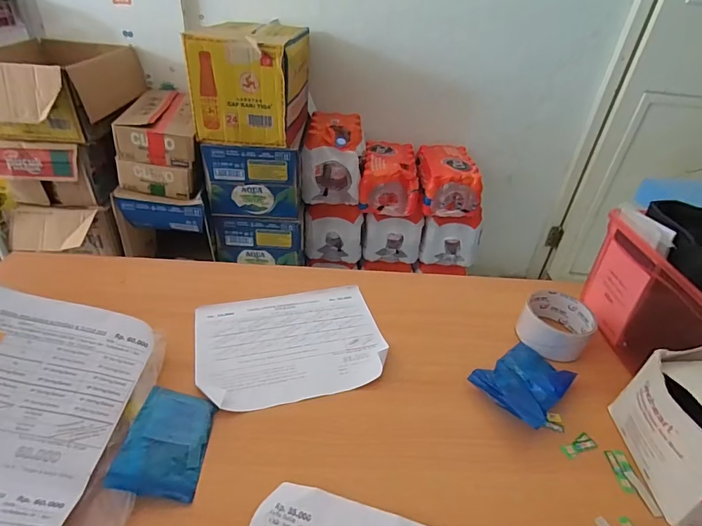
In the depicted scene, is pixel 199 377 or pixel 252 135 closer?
pixel 199 377

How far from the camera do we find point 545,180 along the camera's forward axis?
1685 mm

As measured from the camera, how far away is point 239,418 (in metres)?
0.396

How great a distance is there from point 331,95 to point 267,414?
148.7 centimetres

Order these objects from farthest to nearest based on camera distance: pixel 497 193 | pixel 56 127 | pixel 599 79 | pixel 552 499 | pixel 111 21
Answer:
pixel 497 193
pixel 599 79
pixel 111 21
pixel 56 127
pixel 552 499

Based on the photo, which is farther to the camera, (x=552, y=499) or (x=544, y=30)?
(x=544, y=30)

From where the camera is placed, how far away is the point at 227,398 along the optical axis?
40.4 centimetres

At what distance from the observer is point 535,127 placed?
5.321 feet

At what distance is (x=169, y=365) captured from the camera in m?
0.441

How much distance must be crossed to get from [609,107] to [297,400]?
167.0 cm

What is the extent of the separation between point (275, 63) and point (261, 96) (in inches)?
3.73

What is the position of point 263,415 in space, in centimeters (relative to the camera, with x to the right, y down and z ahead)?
(-8.6, 15.0, 40.2)

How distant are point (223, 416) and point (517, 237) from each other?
5.459 feet

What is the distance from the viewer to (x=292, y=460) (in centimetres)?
37.3

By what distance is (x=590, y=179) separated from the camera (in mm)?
1630

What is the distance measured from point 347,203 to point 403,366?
0.972 metres

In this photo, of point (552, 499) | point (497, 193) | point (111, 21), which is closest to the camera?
point (552, 499)

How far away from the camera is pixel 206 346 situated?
0.467 metres

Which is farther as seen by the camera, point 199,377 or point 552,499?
point 199,377

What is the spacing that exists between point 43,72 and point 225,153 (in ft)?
1.573

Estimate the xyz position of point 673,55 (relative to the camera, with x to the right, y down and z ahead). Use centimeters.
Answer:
(106.9, -68.8, 135.6)

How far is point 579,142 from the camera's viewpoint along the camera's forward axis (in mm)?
1613

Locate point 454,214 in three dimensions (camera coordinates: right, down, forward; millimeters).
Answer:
(356, -165, 1400)
